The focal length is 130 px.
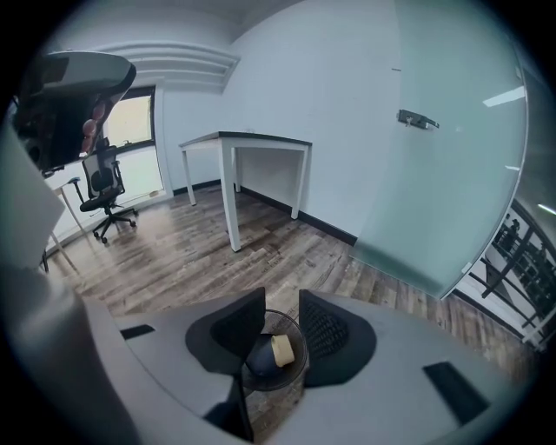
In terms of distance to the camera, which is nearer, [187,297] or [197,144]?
[187,297]

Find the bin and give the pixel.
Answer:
[295, 375]

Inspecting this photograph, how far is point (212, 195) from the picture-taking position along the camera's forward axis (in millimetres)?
2021

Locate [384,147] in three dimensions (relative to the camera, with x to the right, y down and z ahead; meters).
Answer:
(0.761, -0.553, 0.724)

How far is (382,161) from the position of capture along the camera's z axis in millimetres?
772

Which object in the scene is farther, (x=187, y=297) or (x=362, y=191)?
(x=362, y=191)

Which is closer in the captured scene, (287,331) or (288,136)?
(287,331)

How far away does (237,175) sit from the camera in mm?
2112

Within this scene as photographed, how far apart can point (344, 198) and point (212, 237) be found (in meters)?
1.263

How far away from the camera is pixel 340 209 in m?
1.165

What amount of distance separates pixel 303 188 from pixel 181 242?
132.9cm

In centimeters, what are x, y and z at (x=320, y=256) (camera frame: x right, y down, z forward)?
(34.4, 27.7, 106.2)

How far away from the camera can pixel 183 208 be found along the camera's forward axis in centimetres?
160.0

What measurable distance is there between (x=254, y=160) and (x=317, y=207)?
1.106 m

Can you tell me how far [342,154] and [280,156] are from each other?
716mm

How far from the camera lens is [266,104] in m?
1.241

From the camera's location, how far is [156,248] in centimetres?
95.1

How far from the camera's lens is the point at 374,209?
0.840 m
